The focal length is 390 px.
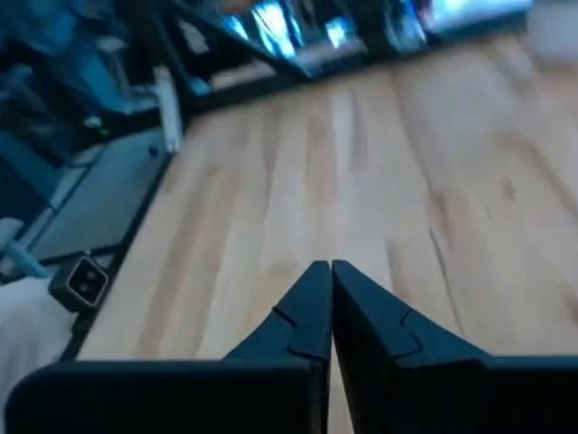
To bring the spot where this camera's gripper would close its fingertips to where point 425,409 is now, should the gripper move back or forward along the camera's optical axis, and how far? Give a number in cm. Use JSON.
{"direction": "back", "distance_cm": 6.4}

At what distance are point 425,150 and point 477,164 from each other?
6.6 cm

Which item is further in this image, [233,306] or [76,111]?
[76,111]

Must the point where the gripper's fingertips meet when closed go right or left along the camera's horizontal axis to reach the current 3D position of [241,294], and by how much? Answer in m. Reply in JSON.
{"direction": "left", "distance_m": 0.060}

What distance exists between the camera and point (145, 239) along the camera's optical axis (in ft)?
1.679

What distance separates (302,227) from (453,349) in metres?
0.373

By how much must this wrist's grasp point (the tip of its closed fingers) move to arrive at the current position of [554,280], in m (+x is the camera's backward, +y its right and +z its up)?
(-0.185, 0.191, -0.031)

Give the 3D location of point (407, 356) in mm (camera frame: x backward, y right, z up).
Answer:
(-57, 18, -20)

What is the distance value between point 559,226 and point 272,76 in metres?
0.539

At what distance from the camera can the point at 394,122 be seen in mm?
529

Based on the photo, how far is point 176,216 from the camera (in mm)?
529

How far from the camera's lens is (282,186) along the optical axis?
502 mm

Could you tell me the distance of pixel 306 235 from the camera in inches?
16.54

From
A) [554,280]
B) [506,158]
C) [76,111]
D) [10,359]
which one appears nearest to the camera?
[554,280]

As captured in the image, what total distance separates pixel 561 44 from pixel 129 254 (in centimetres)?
61.5

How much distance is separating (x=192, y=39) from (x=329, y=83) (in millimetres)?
254

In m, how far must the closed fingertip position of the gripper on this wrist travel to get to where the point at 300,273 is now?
0.278

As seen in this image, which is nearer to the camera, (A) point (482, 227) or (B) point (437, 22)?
(A) point (482, 227)

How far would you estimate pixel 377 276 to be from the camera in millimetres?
352

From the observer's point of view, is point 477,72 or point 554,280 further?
point 477,72

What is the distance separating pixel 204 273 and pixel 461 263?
26.0 cm

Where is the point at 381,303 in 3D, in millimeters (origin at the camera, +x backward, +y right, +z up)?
(-77, 18, -17)

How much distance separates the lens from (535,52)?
0.527m

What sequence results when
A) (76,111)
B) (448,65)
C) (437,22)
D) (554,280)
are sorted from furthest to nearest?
(76,111) > (437,22) > (448,65) > (554,280)

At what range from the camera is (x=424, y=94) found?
55.8cm

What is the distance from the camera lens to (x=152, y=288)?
0.437 m

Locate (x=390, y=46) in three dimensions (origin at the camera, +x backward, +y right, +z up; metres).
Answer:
(-0.661, 0.174, 0.291)
